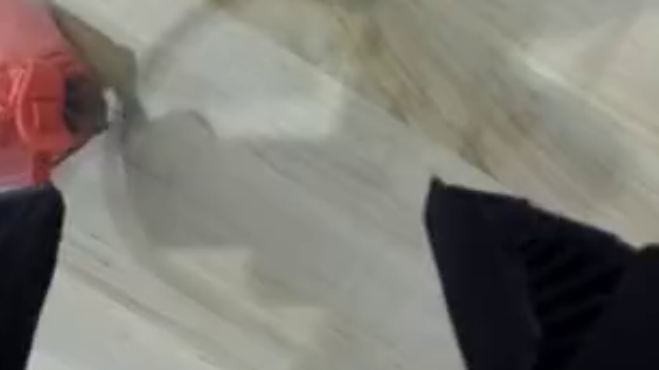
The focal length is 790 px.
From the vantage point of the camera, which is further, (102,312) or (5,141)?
(102,312)

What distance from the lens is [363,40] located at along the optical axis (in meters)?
0.331

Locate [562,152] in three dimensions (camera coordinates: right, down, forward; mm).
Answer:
(97, -14, 347)

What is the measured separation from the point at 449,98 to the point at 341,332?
0.114 m

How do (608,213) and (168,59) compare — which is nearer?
(168,59)

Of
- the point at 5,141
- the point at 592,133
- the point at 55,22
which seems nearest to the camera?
the point at 5,141

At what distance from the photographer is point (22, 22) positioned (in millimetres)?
277

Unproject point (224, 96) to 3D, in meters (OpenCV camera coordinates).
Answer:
(-0.045, -0.038, 0.333)

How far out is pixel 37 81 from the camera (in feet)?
0.835

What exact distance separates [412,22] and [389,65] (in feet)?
0.066

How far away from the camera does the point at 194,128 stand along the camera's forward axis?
0.335m

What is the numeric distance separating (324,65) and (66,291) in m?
0.153

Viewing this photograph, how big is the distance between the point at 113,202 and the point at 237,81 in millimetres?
77

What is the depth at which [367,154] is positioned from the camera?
342mm

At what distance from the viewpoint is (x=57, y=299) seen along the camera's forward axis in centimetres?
35.0

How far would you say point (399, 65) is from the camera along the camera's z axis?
33.4 centimetres

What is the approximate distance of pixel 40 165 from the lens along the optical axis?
26.7cm

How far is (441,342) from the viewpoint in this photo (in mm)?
364

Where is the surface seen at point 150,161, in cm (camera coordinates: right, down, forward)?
(-7.8, -1.0, 33.8)

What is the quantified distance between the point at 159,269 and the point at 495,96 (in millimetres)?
163

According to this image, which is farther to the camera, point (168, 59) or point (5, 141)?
point (168, 59)

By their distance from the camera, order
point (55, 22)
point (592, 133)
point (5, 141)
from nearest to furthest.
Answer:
point (5, 141) → point (55, 22) → point (592, 133)

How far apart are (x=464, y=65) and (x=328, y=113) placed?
0.060 metres
